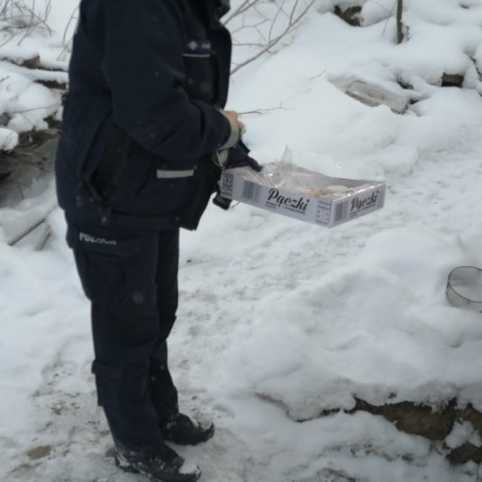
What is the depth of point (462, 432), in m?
3.78
